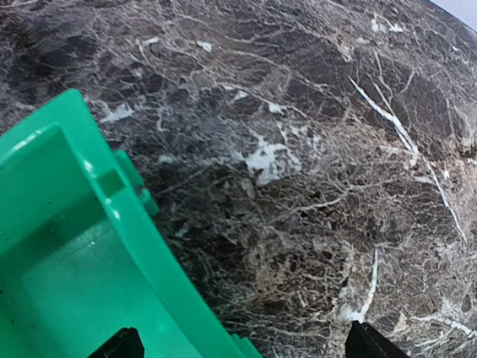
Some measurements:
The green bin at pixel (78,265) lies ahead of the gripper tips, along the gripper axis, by 4.5 cm.
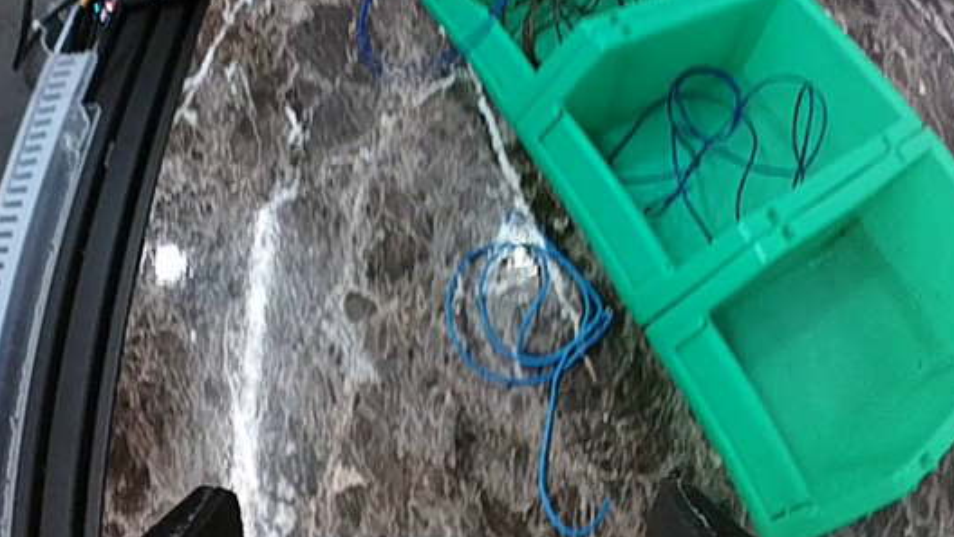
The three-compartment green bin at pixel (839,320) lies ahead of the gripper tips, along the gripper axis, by 16.8 cm.
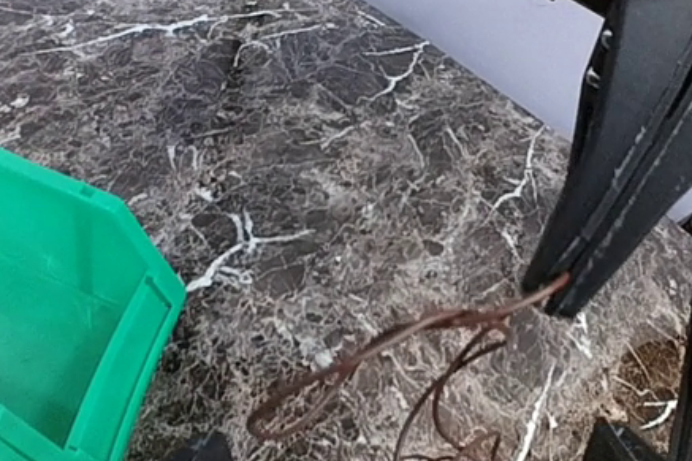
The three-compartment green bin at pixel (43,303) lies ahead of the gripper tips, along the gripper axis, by 13.0 cm.
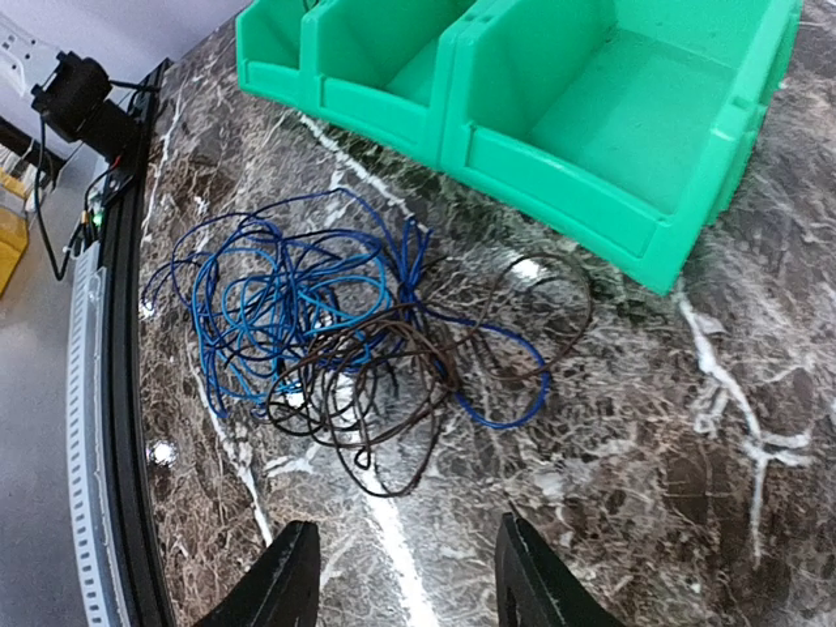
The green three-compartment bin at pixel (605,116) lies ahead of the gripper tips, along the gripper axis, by 17.7 cm.
